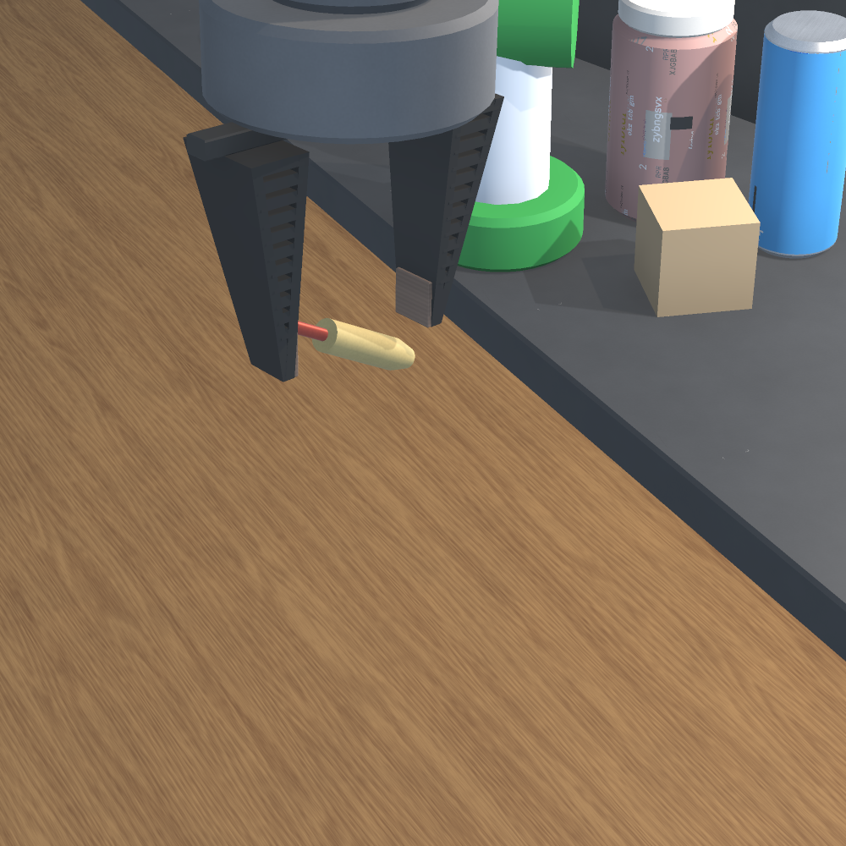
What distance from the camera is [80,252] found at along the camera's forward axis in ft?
7.872

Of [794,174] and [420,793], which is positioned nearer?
[794,174]

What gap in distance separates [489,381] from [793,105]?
3.619ft

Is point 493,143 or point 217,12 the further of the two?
point 493,143

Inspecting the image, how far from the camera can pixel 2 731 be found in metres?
1.685

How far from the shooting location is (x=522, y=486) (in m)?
1.977

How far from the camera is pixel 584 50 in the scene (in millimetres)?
1343

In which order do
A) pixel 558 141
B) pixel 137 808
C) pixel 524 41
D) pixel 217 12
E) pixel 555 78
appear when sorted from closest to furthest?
pixel 217 12
pixel 524 41
pixel 558 141
pixel 555 78
pixel 137 808

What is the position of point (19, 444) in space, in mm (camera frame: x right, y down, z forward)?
(-434, 23, 2051)

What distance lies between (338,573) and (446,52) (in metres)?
1.375

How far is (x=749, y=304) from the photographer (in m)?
1.063

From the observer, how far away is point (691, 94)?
109.0 cm

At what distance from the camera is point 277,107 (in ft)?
1.683

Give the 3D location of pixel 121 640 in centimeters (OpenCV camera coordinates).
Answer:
(-28.2, 20.3, 178.3)

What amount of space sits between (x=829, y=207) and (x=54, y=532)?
1052 mm

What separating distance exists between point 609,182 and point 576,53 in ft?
0.759

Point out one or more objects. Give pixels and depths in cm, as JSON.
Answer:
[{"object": "jar", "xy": [668, 95], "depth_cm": 109.0}, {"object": "plug", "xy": [358, 344], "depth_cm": 58.4}]

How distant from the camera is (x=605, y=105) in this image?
4.221 ft
